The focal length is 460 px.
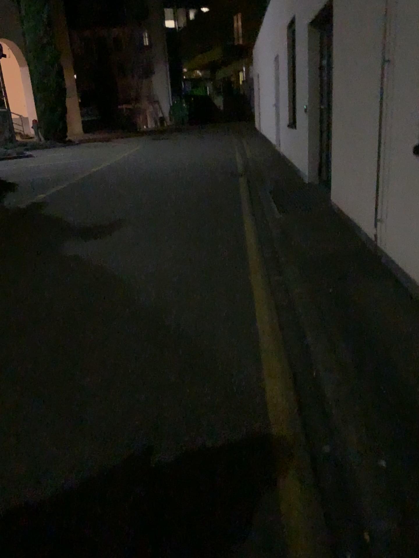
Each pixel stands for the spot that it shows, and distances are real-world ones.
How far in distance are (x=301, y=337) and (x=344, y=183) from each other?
2363 mm

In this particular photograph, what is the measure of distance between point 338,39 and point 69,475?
4.15 m

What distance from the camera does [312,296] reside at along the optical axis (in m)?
3.25

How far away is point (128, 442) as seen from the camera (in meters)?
1.95

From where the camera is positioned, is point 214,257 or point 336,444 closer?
point 336,444

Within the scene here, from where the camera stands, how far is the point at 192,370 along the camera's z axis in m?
2.46

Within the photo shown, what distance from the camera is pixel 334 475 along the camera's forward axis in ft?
5.65

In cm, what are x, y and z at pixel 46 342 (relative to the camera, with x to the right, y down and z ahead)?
(-101, 43, 286)

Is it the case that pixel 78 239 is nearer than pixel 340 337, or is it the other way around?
pixel 340 337

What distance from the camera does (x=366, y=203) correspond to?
382cm

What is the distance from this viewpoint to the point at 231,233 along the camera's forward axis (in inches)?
191

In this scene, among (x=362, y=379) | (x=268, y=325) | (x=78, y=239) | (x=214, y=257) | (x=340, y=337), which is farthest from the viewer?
(x=78, y=239)

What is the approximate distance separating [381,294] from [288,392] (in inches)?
48.9

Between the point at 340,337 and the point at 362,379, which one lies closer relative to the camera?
the point at 362,379

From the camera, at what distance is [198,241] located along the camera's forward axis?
4.66 m

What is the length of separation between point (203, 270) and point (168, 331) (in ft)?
3.63

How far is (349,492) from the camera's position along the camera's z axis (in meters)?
1.64

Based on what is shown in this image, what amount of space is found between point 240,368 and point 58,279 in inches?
81.0

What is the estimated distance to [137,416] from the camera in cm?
212

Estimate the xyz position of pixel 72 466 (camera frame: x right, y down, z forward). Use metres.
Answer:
(-0.54, 0.77, 1.84)

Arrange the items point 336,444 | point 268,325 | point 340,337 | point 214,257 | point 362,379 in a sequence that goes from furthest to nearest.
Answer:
point 214,257
point 268,325
point 340,337
point 362,379
point 336,444

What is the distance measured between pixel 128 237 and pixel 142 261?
79 cm

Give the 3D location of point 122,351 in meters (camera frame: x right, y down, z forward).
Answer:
(-0.51, 0.46, 2.71)
